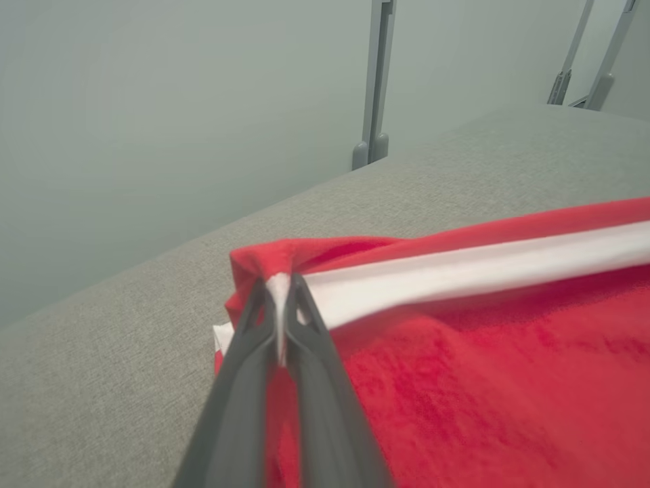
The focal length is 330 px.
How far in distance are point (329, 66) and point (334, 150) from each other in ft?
0.515

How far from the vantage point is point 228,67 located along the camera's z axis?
1.486 feet

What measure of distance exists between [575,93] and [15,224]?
61.34 inches

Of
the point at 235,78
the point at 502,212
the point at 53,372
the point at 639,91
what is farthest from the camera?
the point at 639,91

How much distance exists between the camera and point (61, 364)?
176 mm

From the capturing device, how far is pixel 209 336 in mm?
191

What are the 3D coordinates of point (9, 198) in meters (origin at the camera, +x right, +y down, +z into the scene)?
(-0.378, -0.055, 0.352)

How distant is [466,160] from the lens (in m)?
0.392

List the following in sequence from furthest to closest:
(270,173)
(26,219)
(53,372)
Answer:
1. (270,173)
2. (26,219)
3. (53,372)

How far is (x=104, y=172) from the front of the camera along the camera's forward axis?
41.1 cm

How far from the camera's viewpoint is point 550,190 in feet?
1.079

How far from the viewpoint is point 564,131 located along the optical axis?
0.480m

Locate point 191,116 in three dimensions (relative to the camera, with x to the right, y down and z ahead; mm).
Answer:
(-189, -180, 451)

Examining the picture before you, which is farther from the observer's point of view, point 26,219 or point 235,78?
point 235,78

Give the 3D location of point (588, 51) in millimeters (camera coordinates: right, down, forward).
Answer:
(828, -608, 1097)

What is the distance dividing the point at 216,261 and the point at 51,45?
31.3cm

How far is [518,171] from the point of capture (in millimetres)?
364

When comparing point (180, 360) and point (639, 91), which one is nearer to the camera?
point (180, 360)

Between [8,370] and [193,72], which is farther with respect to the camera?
[193,72]

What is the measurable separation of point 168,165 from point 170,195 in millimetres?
49

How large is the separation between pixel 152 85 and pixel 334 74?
0.310 metres

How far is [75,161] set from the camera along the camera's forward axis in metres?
0.382

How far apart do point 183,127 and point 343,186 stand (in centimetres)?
26.6
